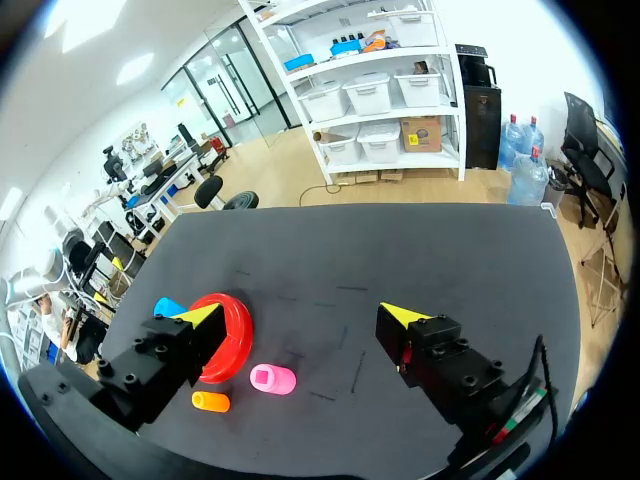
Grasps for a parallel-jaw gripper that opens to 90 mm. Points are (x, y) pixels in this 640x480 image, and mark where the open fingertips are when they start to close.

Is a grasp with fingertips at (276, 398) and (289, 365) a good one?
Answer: Yes

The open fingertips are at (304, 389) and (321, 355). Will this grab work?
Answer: No

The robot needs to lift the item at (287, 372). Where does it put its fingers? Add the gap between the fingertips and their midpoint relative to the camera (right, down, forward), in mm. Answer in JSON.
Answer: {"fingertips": [[272, 400], [279, 359]], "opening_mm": 59, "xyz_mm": [-40, 183, 217]}

